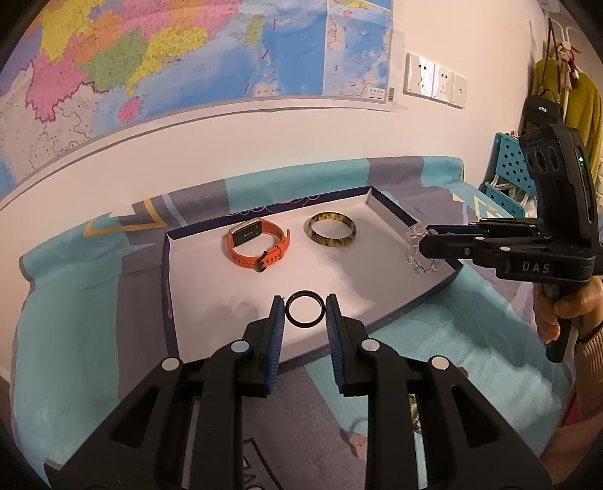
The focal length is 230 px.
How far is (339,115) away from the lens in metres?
0.333

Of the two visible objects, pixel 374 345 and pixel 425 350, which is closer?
pixel 374 345

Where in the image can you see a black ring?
(304, 310)

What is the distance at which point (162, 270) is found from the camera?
19.7 cm

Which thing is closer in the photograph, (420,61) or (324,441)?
(324,441)

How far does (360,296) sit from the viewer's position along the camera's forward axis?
0.223m

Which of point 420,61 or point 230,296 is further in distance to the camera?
point 420,61

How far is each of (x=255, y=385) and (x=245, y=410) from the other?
0.364 feet

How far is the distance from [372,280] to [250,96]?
0.918ft

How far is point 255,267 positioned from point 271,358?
0.538 feet

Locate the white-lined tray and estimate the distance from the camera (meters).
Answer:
[174,271], 0.231 meters

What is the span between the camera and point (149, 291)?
8.20 inches

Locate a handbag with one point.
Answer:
[543, 109]

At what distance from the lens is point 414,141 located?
1.412 feet

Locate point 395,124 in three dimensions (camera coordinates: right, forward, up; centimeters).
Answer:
(18.1, 38.6, 23.3)

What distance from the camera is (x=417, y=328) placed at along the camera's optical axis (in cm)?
19.4

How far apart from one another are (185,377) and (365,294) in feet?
0.629

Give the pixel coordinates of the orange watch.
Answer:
[258,247]

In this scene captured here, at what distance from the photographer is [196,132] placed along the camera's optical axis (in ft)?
0.853

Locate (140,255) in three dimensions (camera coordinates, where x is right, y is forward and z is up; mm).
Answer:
(-211, 245, -16)

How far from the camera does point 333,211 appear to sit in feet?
1.072
